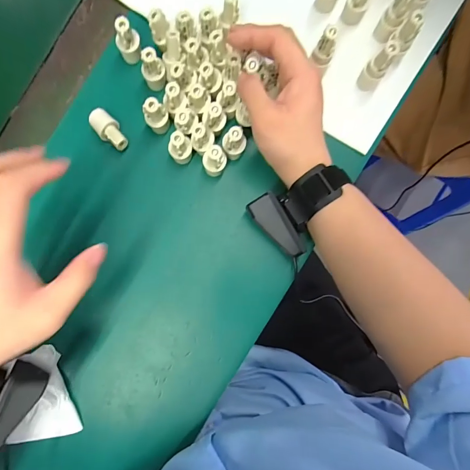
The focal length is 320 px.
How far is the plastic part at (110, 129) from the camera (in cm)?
34.1
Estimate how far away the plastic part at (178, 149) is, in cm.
33.1
